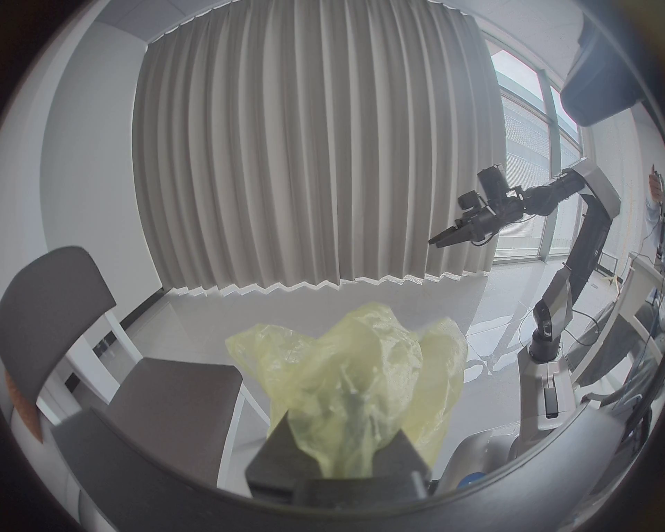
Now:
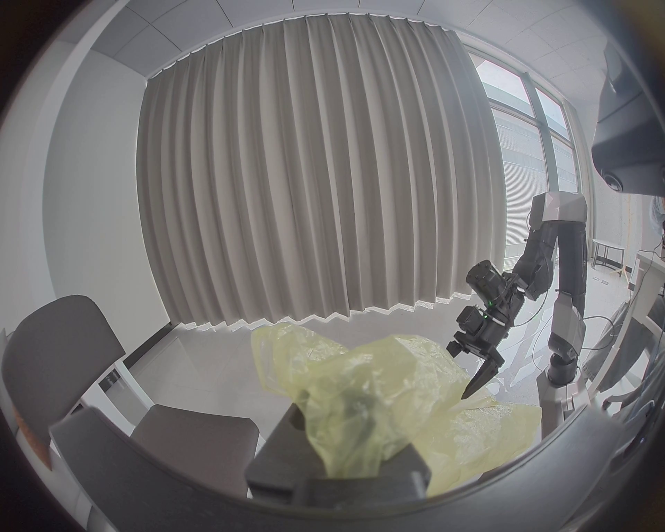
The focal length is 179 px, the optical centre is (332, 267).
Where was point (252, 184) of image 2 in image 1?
[249, 147]
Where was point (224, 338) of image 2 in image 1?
[215, 301]
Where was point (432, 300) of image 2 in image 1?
[422, 276]
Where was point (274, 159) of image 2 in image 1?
[273, 123]
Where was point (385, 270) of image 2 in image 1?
[378, 242]
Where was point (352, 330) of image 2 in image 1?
[341, 299]
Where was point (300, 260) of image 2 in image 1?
[293, 226]
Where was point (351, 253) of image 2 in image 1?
[345, 221]
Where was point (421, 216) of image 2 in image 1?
[418, 191]
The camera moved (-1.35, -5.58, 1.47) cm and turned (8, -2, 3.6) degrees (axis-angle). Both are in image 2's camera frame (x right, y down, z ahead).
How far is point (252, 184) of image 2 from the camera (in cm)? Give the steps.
Match in image 1: (249, 147)
Lens distortion: too large to triangulate
Depth by eye ~ 120.6 cm
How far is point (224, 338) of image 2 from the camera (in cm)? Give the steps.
Match in image 1: (215, 301)
Lens distortion: too large to triangulate
Depth by eye ~ 135.6 cm
